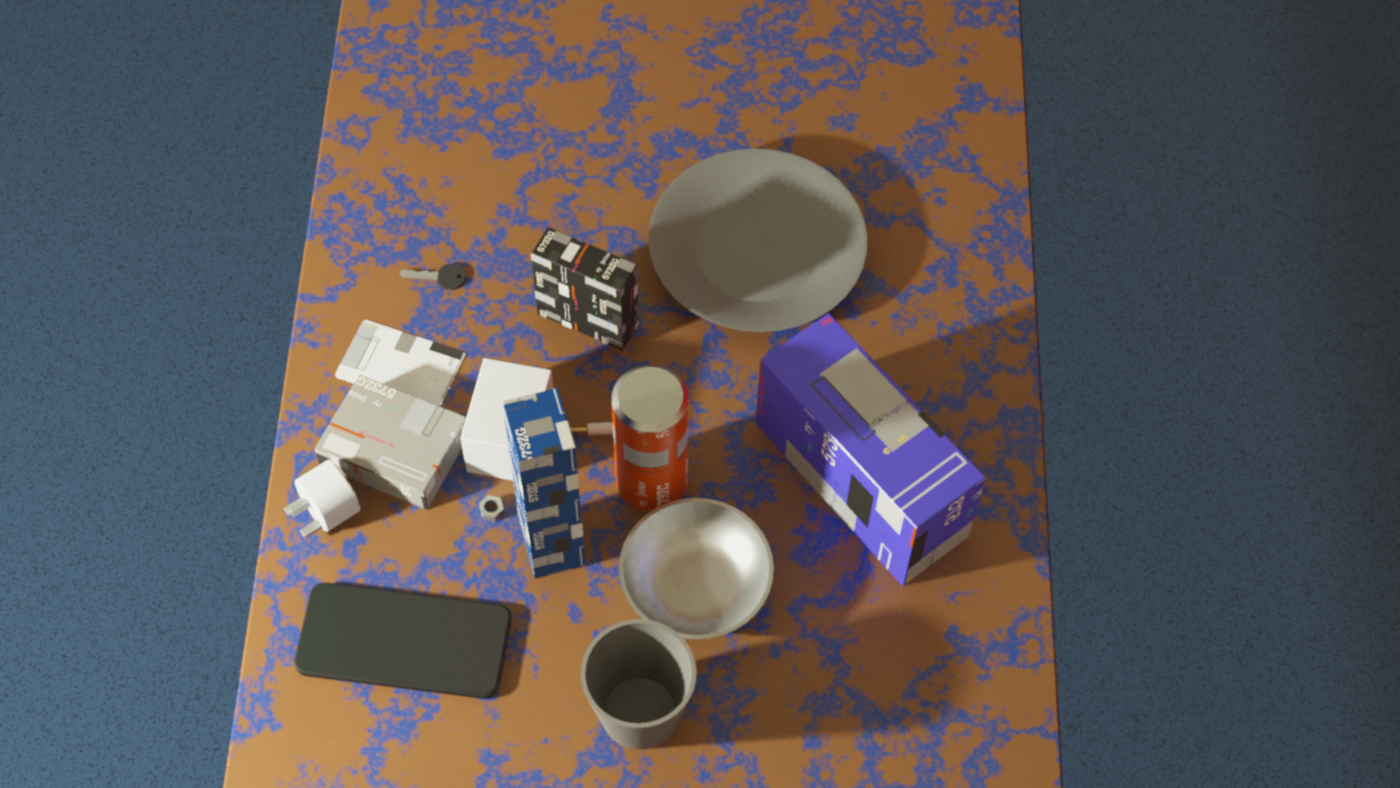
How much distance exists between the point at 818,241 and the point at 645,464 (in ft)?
0.931

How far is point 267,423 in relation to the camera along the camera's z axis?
2.495 meters

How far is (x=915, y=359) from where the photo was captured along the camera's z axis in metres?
1.590

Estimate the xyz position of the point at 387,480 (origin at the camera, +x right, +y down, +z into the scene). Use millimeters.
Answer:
(-228, 63, 1506)

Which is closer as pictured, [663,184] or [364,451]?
[364,451]

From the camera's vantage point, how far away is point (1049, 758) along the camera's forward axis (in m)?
1.435

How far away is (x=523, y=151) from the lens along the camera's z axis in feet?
5.514

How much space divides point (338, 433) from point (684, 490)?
258 mm

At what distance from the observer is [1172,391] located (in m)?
2.532

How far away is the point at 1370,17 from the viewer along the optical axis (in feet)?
9.257

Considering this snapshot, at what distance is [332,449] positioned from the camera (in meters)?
1.514

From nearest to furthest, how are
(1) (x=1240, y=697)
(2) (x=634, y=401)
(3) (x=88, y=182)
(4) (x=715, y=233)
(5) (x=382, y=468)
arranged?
1. (2) (x=634, y=401)
2. (5) (x=382, y=468)
3. (4) (x=715, y=233)
4. (1) (x=1240, y=697)
5. (3) (x=88, y=182)

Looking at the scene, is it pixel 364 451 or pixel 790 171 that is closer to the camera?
pixel 364 451

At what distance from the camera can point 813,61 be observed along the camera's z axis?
172.9 centimetres

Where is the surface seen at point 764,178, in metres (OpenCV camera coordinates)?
(0.052, -0.173, 1.657)

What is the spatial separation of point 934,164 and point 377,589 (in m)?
0.568

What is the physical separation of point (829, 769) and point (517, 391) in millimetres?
353

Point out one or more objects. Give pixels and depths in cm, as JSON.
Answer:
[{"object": "plate", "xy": [757, 240], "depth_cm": 163.7}, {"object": "card", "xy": [401, 362], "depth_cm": 158.2}]
